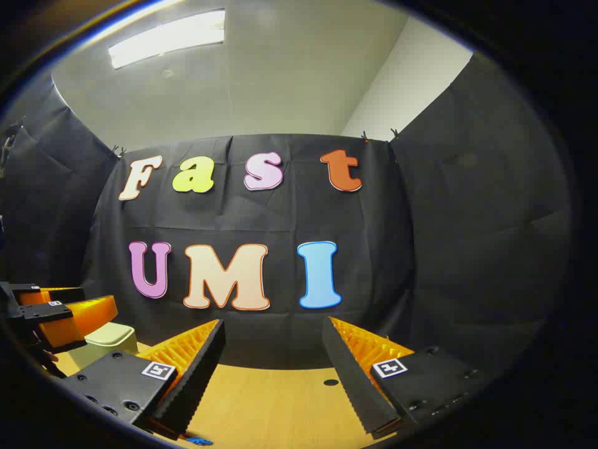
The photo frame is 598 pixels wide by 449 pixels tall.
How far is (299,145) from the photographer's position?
1.056 meters

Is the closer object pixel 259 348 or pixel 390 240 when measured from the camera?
pixel 259 348

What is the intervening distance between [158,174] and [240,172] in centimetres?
51.2

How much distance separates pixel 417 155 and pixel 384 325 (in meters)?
0.940

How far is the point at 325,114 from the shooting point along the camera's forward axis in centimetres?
231.1

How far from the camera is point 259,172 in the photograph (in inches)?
37.64

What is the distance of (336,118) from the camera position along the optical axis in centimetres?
238.0

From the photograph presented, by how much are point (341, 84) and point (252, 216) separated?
2.199m

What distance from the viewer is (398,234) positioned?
0.841 m

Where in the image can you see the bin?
(111, 339)

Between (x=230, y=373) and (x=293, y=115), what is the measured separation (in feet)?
9.657

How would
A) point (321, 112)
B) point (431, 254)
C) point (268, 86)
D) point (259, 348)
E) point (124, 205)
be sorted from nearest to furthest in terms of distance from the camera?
point (259, 348)
point (431, 254)
point (124, 205)
point (268, 86)
point (321, 112)

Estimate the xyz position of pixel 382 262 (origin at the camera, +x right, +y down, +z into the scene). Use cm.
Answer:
(36.1, 18.0, 78.6)

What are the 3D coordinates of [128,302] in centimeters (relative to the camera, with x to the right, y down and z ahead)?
(-83.8, 44.5, 64.3)

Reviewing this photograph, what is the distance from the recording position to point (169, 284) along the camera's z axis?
0.701m

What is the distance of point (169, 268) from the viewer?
28.62 inches

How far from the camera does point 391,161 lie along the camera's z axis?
1034 mm

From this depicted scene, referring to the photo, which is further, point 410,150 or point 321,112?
point 321,112
